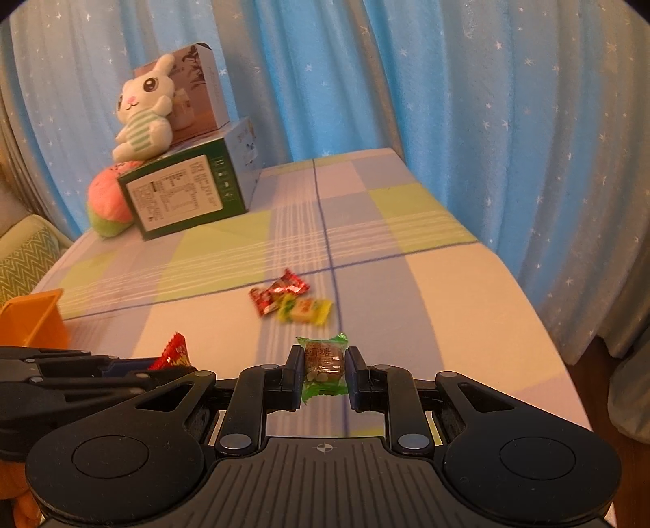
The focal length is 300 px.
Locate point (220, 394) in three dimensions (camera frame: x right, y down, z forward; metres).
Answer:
(-0.032, 0.035, 0.085)

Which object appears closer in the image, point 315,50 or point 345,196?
point 345,196

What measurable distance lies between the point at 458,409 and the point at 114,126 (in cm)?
107.1

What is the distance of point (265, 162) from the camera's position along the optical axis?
653 mm

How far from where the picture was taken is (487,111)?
0.516 meters

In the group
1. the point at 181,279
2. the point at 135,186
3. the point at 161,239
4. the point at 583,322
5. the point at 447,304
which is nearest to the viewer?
the point at 447,304

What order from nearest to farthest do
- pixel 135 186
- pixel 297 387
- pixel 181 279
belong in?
1. pixel 297 387
2. pixel 181 279
3. pixel 135 186

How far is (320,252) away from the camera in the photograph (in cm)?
34.1

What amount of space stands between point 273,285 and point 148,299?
0.177 m

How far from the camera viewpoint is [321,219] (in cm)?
40.1

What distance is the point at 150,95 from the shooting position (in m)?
0.363

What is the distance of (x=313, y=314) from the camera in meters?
0.261

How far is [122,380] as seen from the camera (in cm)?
12.3

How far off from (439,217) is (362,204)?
10.9 cm

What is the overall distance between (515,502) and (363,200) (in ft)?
1.370

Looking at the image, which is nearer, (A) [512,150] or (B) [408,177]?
(B) [408,177]

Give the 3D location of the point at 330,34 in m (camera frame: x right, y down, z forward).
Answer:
(0.014, -0.553, 0.518)

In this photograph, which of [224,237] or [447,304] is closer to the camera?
[447,304]

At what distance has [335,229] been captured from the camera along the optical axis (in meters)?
0.373

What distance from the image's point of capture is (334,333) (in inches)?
9.90

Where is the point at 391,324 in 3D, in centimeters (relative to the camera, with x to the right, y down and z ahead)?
(5.6, 3.6, 24.7)

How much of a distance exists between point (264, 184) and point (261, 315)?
35.1cm
